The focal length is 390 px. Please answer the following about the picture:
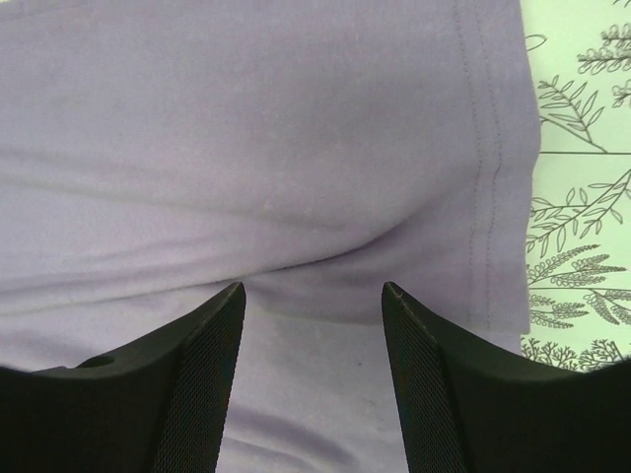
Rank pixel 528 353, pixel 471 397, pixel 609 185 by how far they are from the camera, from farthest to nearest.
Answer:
1. pixel 528 353
2. pixel 609 185
3. pixel 471 397

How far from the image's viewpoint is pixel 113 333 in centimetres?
22.2

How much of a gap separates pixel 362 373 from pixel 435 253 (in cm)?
7.1

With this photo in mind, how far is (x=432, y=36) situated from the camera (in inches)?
5.45

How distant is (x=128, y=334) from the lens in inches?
8.63

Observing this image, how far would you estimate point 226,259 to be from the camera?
188 mm

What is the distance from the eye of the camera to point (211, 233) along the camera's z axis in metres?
0.186

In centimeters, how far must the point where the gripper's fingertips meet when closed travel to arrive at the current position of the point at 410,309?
4.7

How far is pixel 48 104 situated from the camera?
186 millimetres

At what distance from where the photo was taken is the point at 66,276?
217 mm

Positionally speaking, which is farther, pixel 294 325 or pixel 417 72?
pixel 294 325

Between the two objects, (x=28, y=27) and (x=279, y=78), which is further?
(x=28, y=27)

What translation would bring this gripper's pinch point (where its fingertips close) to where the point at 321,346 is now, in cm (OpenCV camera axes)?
(0.4, 3.3, 4.1)

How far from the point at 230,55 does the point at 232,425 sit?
0.632ft

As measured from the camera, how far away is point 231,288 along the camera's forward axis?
0.138 metres

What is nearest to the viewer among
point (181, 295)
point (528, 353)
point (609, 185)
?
point (609, 185)

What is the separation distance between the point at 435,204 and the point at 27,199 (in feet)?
0.692

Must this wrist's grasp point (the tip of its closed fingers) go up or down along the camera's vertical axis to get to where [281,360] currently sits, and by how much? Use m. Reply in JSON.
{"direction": "down", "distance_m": 0.042}

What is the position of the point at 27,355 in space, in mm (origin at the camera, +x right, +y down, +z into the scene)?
(-186, 74, 247)

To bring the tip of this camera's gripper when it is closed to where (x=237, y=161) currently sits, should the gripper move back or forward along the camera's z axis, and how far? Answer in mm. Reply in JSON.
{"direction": "forward", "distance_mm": 22}

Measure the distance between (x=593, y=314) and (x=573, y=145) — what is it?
2.71 inches

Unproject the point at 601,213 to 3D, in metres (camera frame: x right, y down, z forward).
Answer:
(0.106, -0.010, 0.142)

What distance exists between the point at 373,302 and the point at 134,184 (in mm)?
128

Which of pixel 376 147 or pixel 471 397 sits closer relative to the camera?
pixel 471 397

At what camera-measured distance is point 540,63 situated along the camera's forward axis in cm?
13.3

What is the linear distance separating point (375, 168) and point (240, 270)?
0.081m

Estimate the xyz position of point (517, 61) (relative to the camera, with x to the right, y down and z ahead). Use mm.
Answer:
(71, -63, 134)
